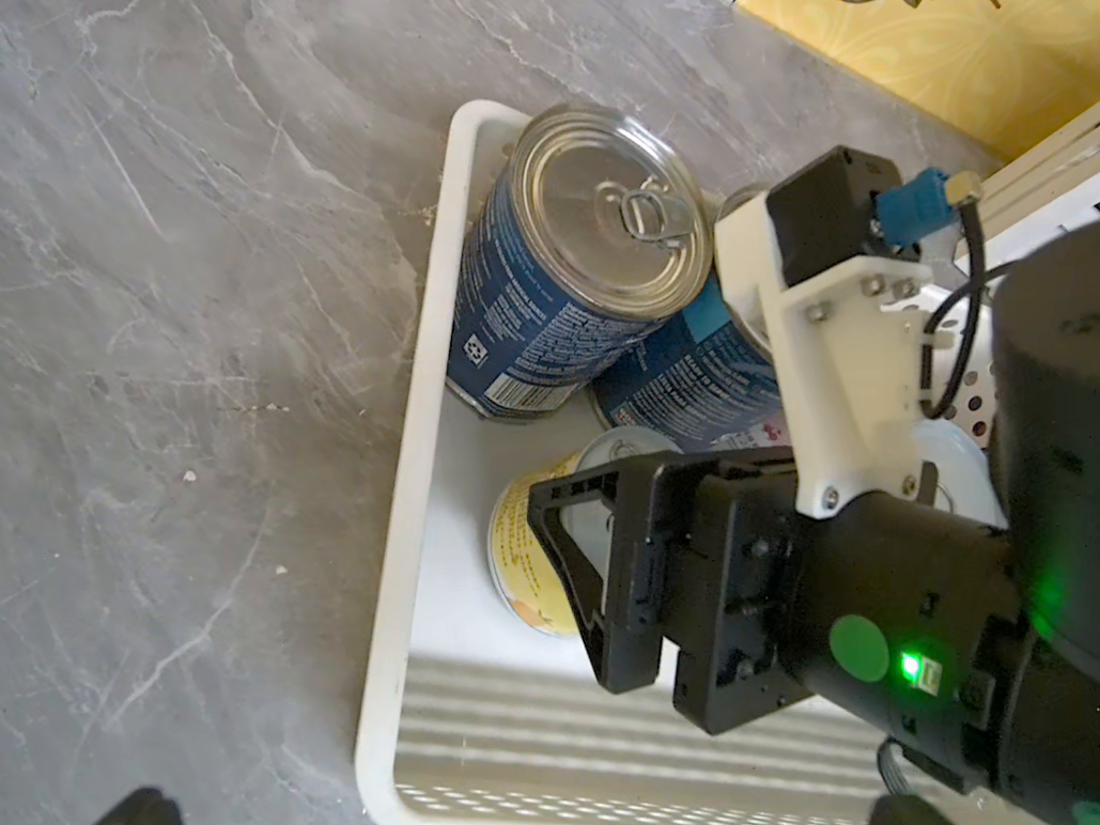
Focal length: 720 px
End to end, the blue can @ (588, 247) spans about 13.0 cm.
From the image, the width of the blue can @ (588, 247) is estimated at 7.8 cm.
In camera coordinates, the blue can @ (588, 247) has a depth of 25.9 cm.
